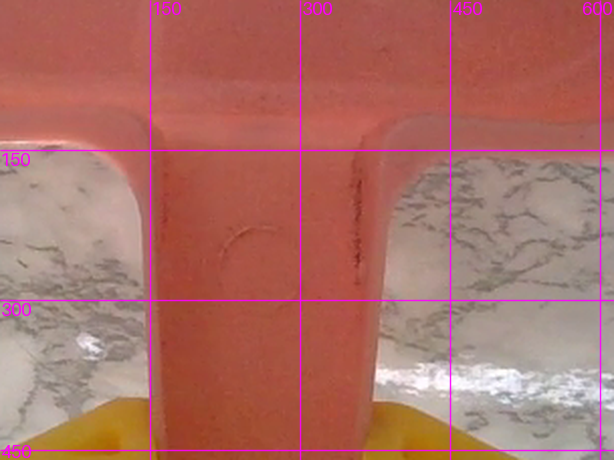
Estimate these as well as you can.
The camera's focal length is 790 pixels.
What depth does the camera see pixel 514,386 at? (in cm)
About 13.7 centimeters.
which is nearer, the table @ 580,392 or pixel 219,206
Pixel 219,206.
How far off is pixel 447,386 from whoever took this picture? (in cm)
About 13.8 centimeters.
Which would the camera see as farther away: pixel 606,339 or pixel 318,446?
Pixel 606,339.
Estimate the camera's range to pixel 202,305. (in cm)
About 8.7 centimeters.
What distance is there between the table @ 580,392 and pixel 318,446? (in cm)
About 6.9 centimeters.
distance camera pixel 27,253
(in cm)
About 13.6 centimeters.
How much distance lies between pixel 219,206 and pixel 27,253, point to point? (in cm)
About 6.2 centimeters.
